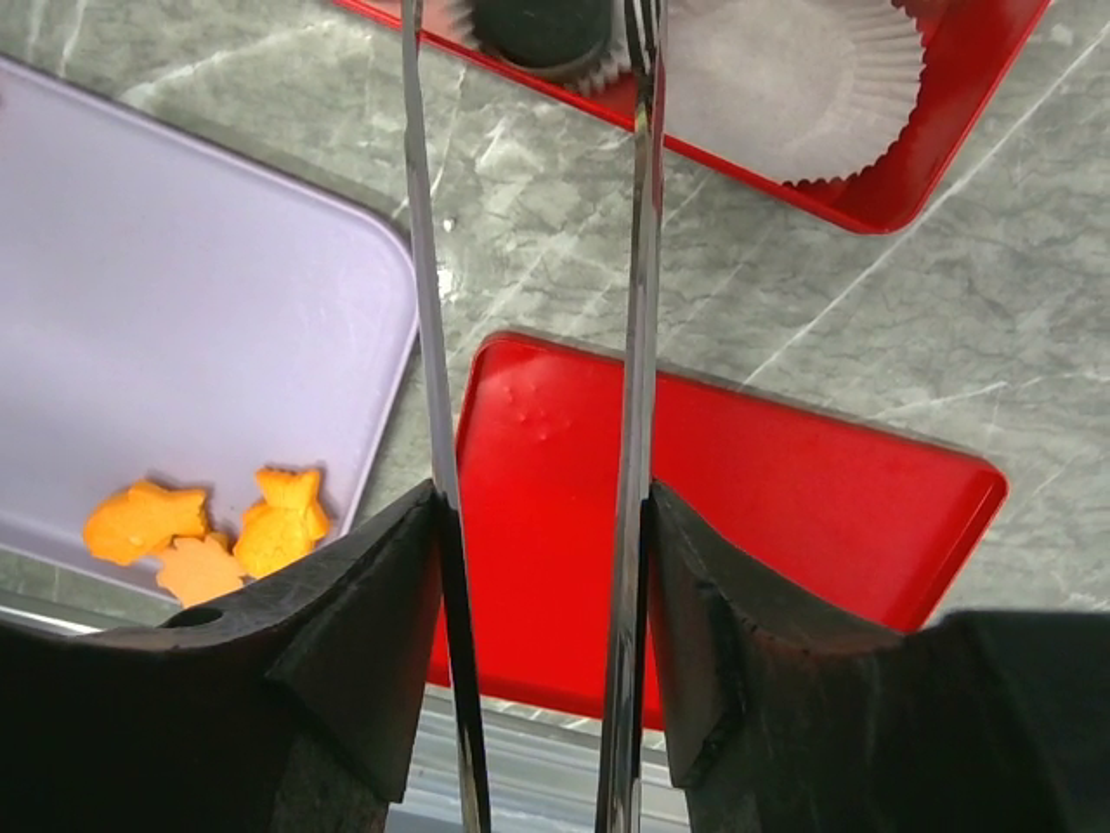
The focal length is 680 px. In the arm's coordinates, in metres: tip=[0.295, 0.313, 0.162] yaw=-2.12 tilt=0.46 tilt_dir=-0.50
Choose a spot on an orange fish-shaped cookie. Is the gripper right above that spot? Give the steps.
Orange fish-shaped cookie: at (141, 519)
Where the gripper would land: (568, 313)
Error right in the image: about -0.196 m
Error up in the image: about -0.092 m
Image right, in the arm's axes = (cos(yaw), sin(yaw)) = (cos(-2.12), sin(-2.12)) = (-0.522, -0.853)
Image up, in the arm's axes = (-sin(yaw), cos(yaw)) = (0.853, -0.522)
Move = error right * image right + error up * image up = -0.196 * (-0.522, -0.853) + (-0.092) * (0.853, -0.522) = (0.024, 0.215) m
New position = tip + move = (0.295, 0.313) + (0.024, 0.215) = (0.319, 0.528) m
Distance to move = sqrt(0.024^2 + 0.215^2) = 0.216 m
Lined up (within 0.02 m)? 0.216 >= 0.02, so no
